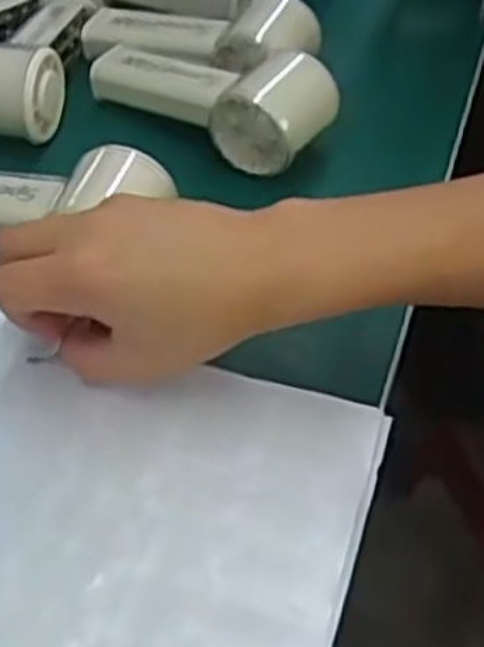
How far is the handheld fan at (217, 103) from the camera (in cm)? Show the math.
Edges: (93, 95), (339, 107)
Real size ~ 14.9 cm
Size in the image = sqrt((339 - 93)**2 + (107 - 95)**2) = 246 px
Focal length ~ 950 px
Distance from the camera = focal length * real size / size in the image = 950 * 14.9 / 246 = 57.5 cm
